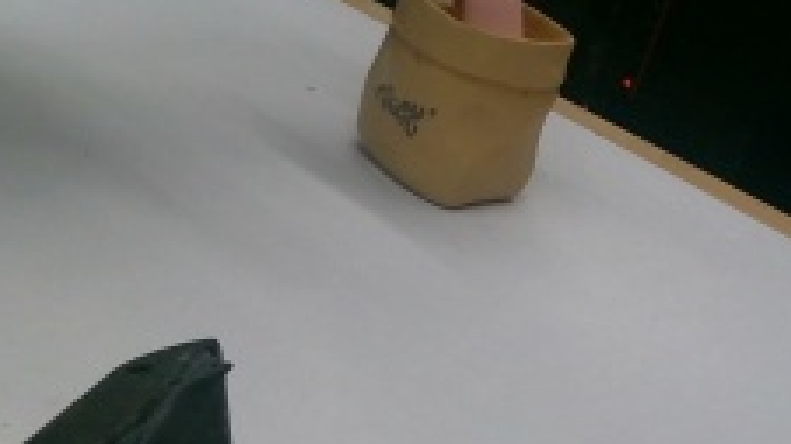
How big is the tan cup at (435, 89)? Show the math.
True size: about 7.5 cm
Edge pixels: (373, 69), (539, 124)
Apparent size = sqrt((539 - 373)^2 + (124 - 69)^2) = 175 px
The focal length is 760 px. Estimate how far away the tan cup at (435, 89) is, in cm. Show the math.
Depth = focal length * true size / apparent size = 760 * 7.5 / 175 = 32.6 cm
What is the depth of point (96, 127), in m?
0.30
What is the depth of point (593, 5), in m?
1.64
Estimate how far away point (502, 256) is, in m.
0.31
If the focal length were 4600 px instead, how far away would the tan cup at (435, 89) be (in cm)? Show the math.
Depth = focal length * true size / apparent size = 4600 * 7.5 / 175 = 197.1 cm
